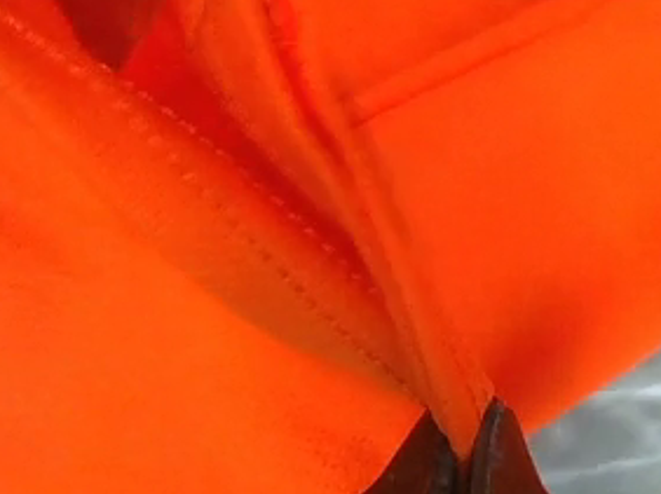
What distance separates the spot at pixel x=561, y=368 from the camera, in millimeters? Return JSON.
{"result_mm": 206}
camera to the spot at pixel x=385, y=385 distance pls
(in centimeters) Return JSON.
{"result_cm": 19.9}
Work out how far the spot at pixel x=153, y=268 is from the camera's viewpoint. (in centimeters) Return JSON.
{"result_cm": 20.3}
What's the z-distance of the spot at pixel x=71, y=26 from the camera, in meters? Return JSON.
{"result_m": 0.201}
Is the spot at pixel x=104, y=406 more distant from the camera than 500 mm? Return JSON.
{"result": false}
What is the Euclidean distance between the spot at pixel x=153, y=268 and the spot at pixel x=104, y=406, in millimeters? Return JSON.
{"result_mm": 34}
